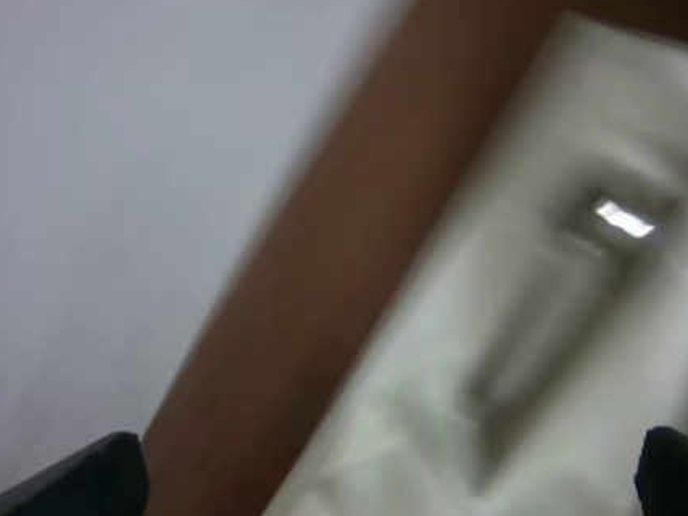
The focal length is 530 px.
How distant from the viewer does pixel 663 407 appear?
0.858 feet

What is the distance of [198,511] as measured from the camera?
0.538 m

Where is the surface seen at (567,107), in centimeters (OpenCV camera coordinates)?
(13.0, -8.8, 29.4)

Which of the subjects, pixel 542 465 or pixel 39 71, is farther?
pixel 39 71

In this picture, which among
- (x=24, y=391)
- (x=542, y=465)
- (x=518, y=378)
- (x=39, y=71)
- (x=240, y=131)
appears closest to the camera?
(x=542, y=465)

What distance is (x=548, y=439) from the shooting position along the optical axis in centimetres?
27.3

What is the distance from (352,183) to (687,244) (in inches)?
11.22

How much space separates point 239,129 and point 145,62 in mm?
95

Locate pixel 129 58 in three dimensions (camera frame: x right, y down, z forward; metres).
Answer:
(-0.159, -0.148, 0.410)

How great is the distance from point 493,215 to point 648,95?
0.343 feet

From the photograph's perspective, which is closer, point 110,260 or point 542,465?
point 542,465

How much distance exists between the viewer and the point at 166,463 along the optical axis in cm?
59.6

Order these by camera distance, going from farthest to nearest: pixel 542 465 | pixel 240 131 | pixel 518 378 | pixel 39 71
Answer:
pixel 240 131
pixel 39 71
pixel 518 378
pixel 542 465

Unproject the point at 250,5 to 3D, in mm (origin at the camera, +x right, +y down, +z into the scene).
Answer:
(-74, -202, 432)

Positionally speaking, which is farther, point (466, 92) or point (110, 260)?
point (110, 260)

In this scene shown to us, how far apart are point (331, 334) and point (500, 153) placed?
0.720 ft

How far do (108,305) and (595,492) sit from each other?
1.444 feet

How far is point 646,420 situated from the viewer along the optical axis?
266 mm

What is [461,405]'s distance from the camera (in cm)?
34.5

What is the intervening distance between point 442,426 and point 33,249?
0.357 metres

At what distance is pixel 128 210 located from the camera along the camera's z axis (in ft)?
1.554

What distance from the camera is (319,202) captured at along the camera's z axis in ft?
1.628

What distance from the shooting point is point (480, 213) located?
31.3cm
